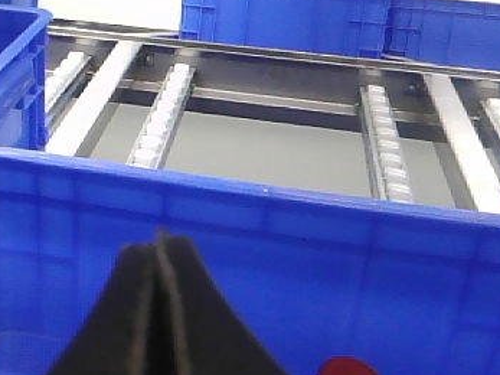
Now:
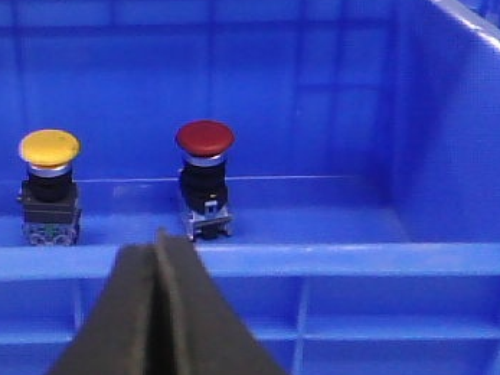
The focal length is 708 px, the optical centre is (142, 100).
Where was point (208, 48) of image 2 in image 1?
[362, 268]
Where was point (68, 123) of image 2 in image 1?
hidden
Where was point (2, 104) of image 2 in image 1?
hidden
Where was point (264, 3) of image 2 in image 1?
[433, 237]
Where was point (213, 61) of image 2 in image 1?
[367, 282]
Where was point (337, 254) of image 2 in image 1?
out of view
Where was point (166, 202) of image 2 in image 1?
out of view
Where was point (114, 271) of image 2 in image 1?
on the gripper
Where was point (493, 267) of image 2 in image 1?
out of view
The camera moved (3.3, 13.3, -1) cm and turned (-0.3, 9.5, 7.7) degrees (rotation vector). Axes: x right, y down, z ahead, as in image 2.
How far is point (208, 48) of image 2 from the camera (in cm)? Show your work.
Same point in image 1: (362, 268)
Lens distortion: small
With the camera's turn undone = (362, 268) rotated by (0.3, -9.5, -7.7) degrees = (258, 236)
Disparity in y = 236 - 48 = 188 px
Pixels from centre = 236 - 100 = 136 px
Depth = (focal length · move down - pixels from centre · move ahead) / disparity = (708 · 13.3 - 136 · (-1)) / 188 = (9416.4 - (-136)) / 188 = 9552.4 / 188 = 50.8 cm
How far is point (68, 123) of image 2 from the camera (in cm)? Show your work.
Same point in image 1: hidden, so can't triangulate
Depth by eye ≈ 53.5 cm
